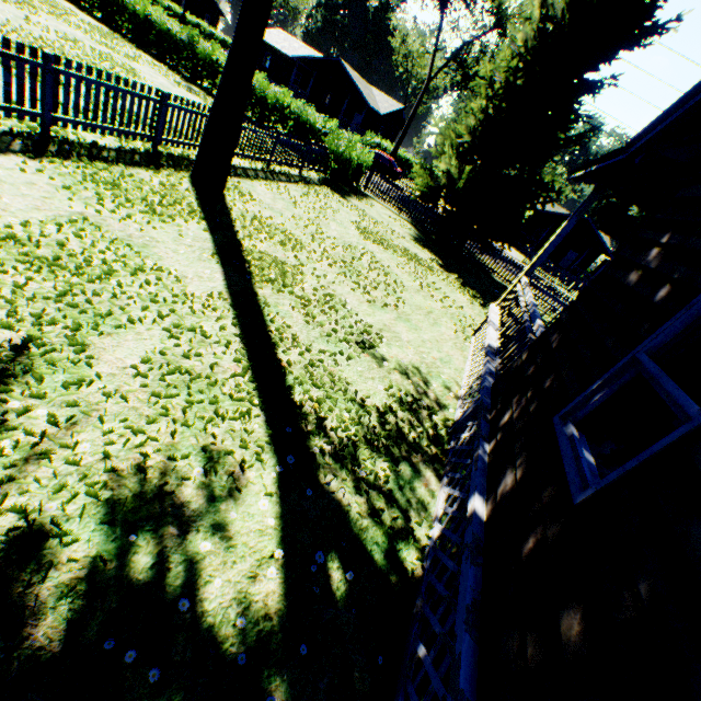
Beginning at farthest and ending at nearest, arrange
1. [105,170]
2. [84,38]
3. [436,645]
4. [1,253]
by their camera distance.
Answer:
[84,38], [105,170], [1,253], [436,645]

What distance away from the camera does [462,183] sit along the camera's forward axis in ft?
52.3

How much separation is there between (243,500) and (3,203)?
5.23 metres

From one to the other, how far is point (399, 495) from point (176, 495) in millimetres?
2450

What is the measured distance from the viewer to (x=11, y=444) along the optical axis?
2711 millimetres

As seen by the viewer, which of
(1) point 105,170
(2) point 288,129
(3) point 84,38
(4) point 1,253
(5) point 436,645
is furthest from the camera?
(2) point 288,129

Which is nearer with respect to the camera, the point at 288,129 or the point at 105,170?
the point at 105,170

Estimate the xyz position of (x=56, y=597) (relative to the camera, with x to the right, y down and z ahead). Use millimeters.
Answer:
(-1855, 1558, 2211)

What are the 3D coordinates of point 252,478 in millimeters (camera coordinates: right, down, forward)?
(-969, 1261, 3465)

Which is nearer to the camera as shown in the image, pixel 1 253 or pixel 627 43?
pixel 1 253

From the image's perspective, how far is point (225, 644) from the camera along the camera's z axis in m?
2.43

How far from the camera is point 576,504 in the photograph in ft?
7.13

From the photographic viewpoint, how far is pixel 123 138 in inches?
338

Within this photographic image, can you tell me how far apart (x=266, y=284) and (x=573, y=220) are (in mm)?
7152

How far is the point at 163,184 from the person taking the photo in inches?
297

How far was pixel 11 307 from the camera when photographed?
3.55 metres

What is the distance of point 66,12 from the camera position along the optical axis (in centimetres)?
1766

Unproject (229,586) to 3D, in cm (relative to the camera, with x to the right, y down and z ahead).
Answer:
(-93, 182, 270)

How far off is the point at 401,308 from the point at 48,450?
749 cm

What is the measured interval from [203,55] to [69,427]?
24956mm

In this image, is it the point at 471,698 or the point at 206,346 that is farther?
the point at 206,346

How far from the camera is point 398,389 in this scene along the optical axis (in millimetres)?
5969

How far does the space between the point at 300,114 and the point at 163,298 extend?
18820 mm
